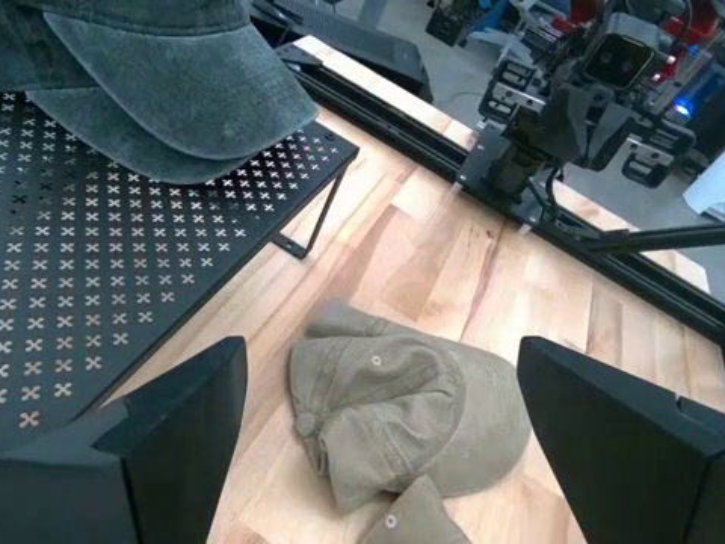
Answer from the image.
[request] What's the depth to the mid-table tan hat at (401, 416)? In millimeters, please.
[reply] 352 millimetres
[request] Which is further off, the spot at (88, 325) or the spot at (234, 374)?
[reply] the spot at (88, 325)
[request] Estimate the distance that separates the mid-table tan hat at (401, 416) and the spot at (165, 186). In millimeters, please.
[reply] 221 millimetres
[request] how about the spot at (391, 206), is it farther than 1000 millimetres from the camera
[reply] nope
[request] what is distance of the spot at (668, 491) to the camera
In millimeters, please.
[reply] 66 millimetres
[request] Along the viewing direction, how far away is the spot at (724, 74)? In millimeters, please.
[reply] 3618 millimetres
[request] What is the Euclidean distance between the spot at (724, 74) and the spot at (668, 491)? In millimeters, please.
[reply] 4619 millimetres
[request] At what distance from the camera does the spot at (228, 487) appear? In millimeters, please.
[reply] 320 millimetres
